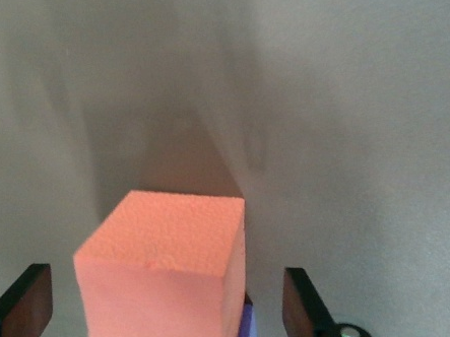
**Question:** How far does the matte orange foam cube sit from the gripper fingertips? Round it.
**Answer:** 3 centimeters

